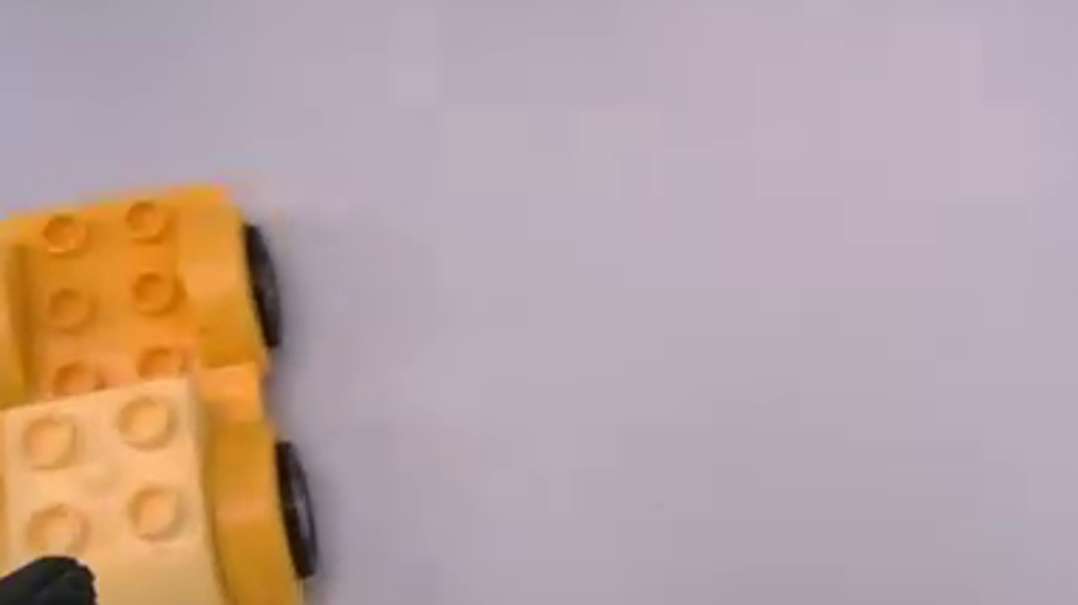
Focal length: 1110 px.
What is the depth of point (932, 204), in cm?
28.0
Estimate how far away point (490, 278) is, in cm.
25.5
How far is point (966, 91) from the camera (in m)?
0.296
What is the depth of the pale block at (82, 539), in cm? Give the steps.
True size ≈ 3.2 cm
Edge pixels: (9, 552), (207, 519)
Apparent size = √((207 - 9)² + (552 - 519)²) = 201 px
Distance = focal length × true size / apparent size = 1110 × 3.2 / 201 = 17.7 cm
